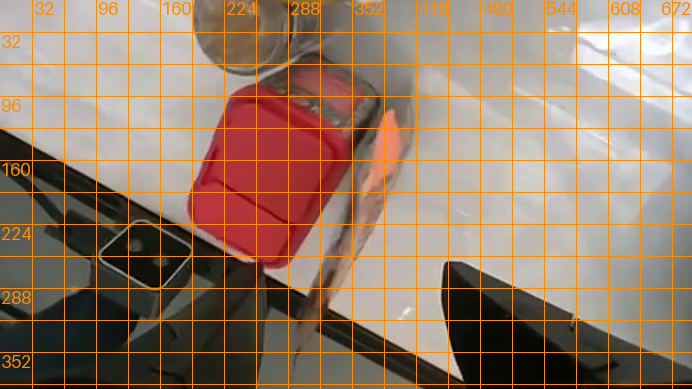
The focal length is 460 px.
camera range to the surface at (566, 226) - 0.240 m
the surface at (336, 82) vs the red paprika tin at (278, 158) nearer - the red paprika tin at (278, 158)
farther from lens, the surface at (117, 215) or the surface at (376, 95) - the surface at (117, 215)
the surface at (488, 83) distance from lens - 0.218 m
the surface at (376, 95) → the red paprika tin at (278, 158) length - 0.081 m
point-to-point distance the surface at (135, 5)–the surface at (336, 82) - 0.123 m
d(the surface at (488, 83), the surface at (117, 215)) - 0.235 m
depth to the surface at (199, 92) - 0.250 m
